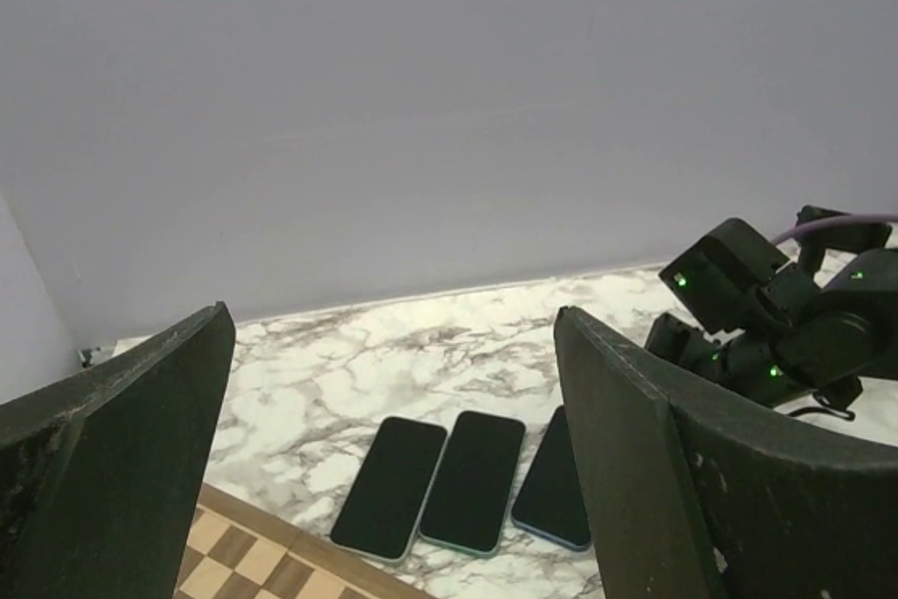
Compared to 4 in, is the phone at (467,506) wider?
No
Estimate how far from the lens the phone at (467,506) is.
Approximately 55.6 cm.
